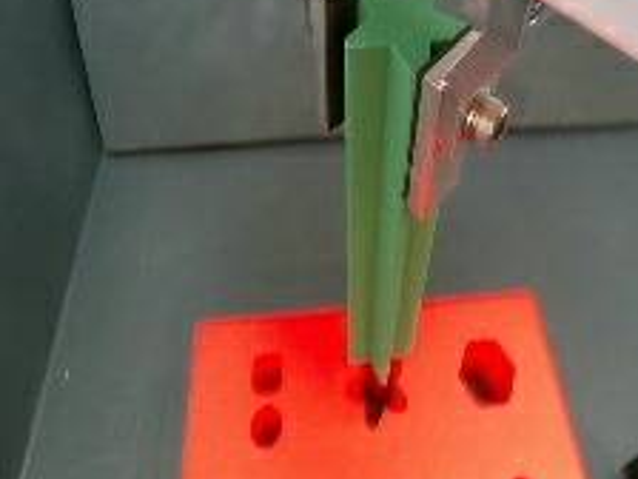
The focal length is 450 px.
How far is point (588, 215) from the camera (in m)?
0.408
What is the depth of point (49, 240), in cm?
34.1
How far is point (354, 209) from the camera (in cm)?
15.5
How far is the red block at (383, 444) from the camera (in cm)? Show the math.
True span ≈ 23.0 cm
Endpoints: (186, 444), (576, 444)
Span in the image = 576 - 186 = 390 px
Depth = focal length · true span / span in the image = 450 · 23.0 / 390 = 26.5 cm
